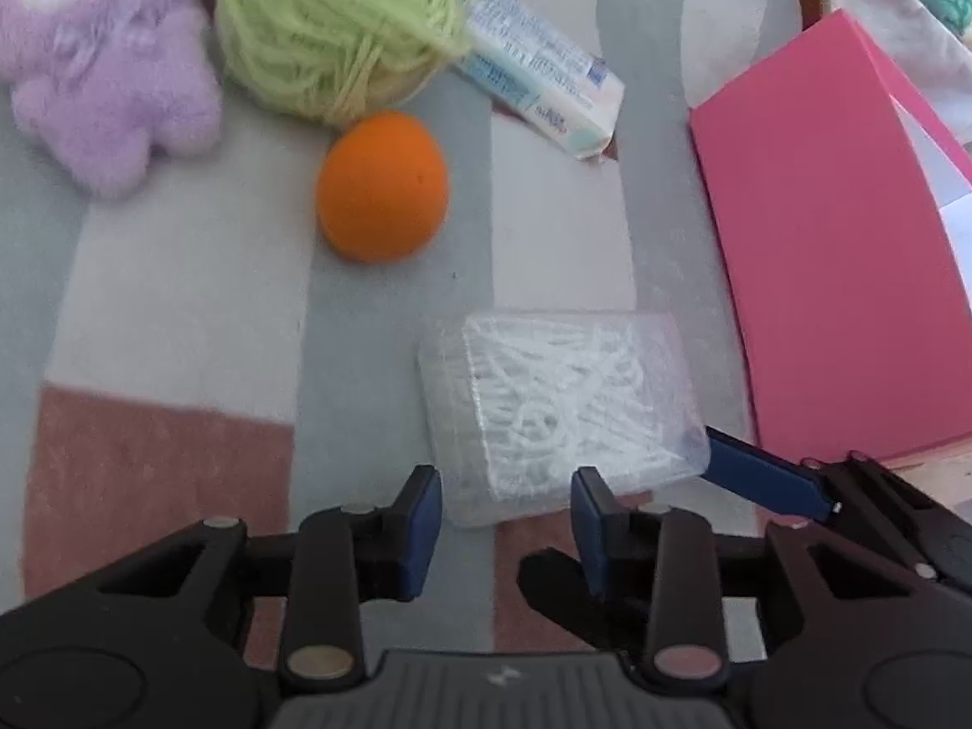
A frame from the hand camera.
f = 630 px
Carrying the orange egg-shaped ball to the purple plush means a horizontal move to the left in the frame.
If the purple plush were picked up and set down at the open pink box at [845, 220], it would have traveled across the image to the right.
For the purple plush to get to the tissue pack, it must be dragged across the image to the right.
Pushing the purple plush to the open pink box at [845, 220] moves it, in depth from the camera, farther
the depth move for the tissue pack to reach the purple plush, relative to the camera, is closer
the depth move for the tissue pack to reach the orange egg-shaped ball, relative to the camera, is closer
